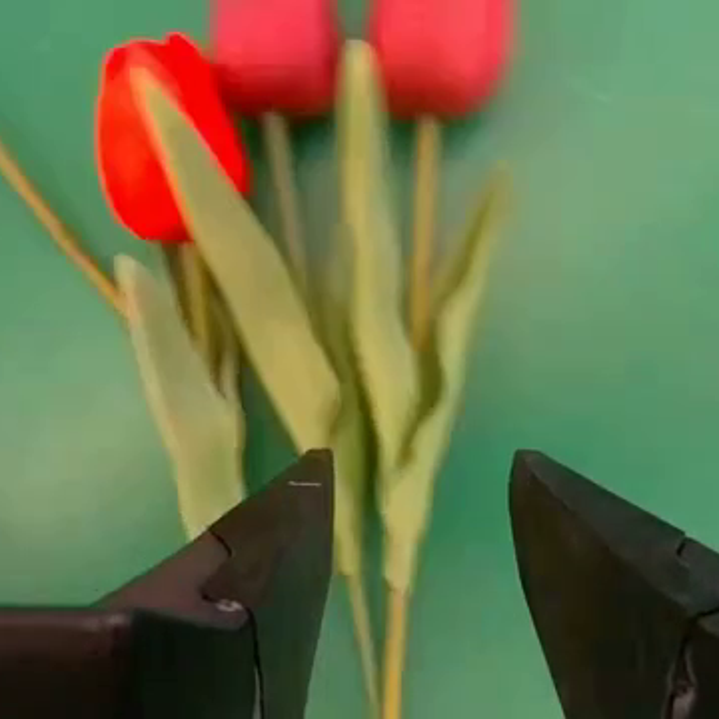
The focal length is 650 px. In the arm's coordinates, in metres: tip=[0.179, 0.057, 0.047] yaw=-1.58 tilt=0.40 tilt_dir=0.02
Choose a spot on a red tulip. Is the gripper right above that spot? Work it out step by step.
Red tulip: at (134, 186)
Going straight down, the gripper lands at: (389, 457)
Gap right in the picture ≈ -0.058 m
Gap up in the picture ≈ 0.063 m
Picture right, in the arm's axes = (cos(yaw), sin(yaw)) = (cos(-1.58), sin(-1.58)) = (-0.009, -1.000)
Picture up, in the arm's axes = (-sin(yaw), cos(yaw)) = (1.000, -0.009)
Move = gap right × picture right + gap up × picture up = -0.058 × (-0.009, -1.000) + 0.063 × (1.000, -0.009) = (0.064, 0.057) m
Target = tip + move = (0.179, 0.057) + (0.064, 0.057) = (0.243, 0.114) m
Distance to move = √(0.064² + 0.057²) = 0.086 m
Lined up (within 0.02 m)? 0.086 ≥ 0.02, so no
